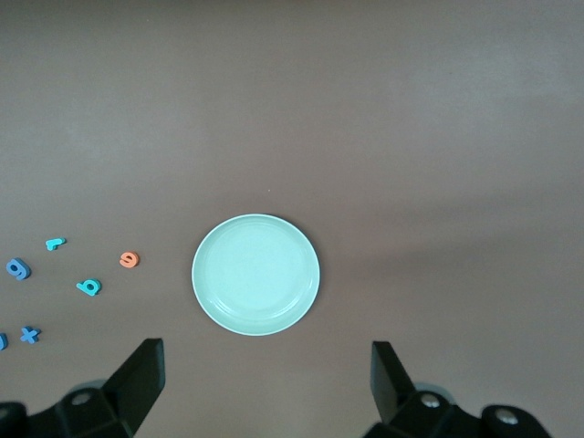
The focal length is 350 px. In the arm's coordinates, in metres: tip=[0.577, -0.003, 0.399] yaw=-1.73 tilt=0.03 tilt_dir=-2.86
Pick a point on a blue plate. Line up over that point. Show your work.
Blue plate: pixel (256, 273)
Spot straight below the gripper: (281, 223)
Gap right in the image ~ -0.040 m
Gap up in the image ~ -0.083 m
Image right, in the arm's axes = (cos(yaw), sin(yaw)) = (cos(-1.73), sin(-1.73)) = (-0.159, -0.987)
Image up, in the arm's axes = (-sin(yaw), cos(yaw)) = (0.987, -0.159)
Move = gap right * image right + gap up * image up = -0.040 * (-0.159, -0.987) + (-0.083) * (0.987, -0.159) = (-0.076, 0.053) m
Target = tip + move = (0.577, -0.003) + (-0.076, 0.053) = (0.501, 0.050) m
Length of the move = sqrt((-0.076)**2 + 0.053**2) = 0.093 m
Already lined up (within 0.02 m)? 0.093 >= 0.02, so no
